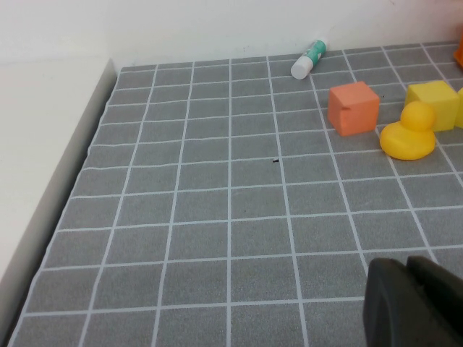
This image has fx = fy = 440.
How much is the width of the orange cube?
5.6 centimeters
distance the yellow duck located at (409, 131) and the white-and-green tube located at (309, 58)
21.0 centimeters
